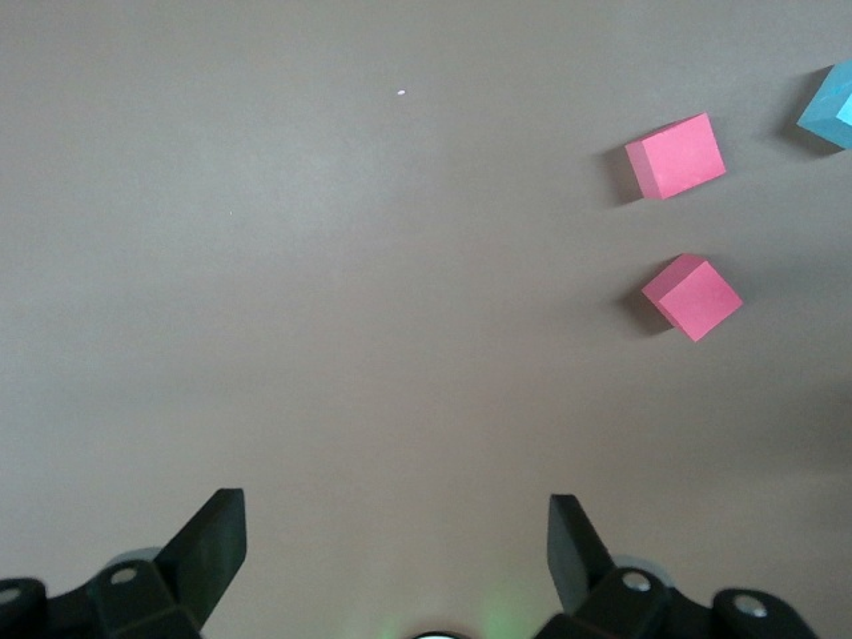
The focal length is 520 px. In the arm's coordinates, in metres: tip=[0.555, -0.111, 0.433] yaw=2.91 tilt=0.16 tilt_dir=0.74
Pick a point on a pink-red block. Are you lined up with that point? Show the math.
Pink-red block: pixel (690, 293)
Where the gripper would land: (456, 294)
Offset right in the image ≈ 0.235 m
Offset up in the image ≈ 0.010 m
Image right, in the arm's axes = (cos(yaw), sin(yaw)) = (cos(2.91), sin(2.91)) = (-0.973, 0.230)
Image up, in the arm's axes = (-sin(yaw), cos(yaw)) = (-0.230, -0.973)
Move = offset right × image right + offset up × image up = 0.235 × (-0.973, 0.230) + 0.010 × (-0.230, -0.973) = (-0.231, 0.044) m
Goal = tip + move = (0.555, -0.111) + (-0.231, 0.044) = (0.324, -0.067) m
Distance to move = √((-0.231)² + 0.044²) = 0.235 m
Lined up (within 0.02 m)? 0.235 ≥ 0.02, so no
